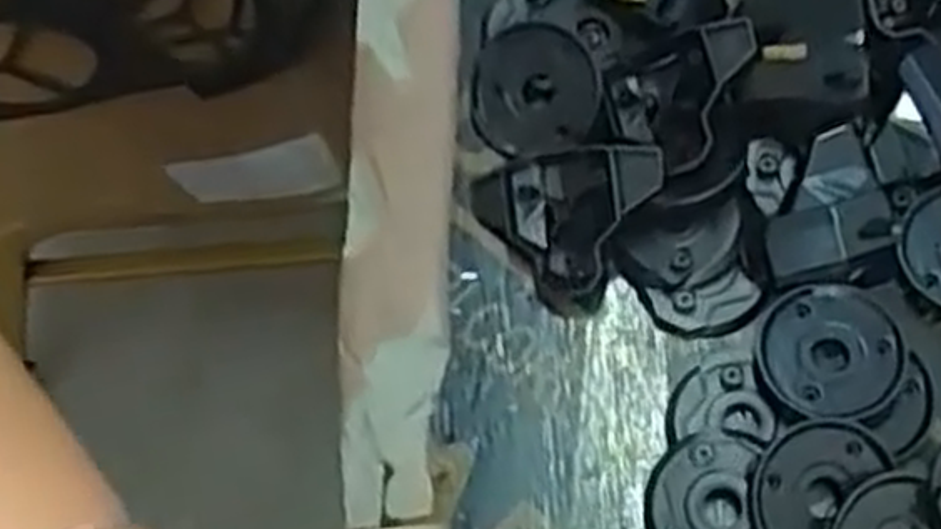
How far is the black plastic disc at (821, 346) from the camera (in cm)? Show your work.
Endpoints: (755, 357), (907, 357)
Physical span ≈ 4.4 cm
Apparent span = 907 − 755 = 152 px
Focal length ≈ 1240 px
Depth = focal length × physical span ÷ apparent span = 1240 × 4.4 ÷ 152 = 35.9 cm
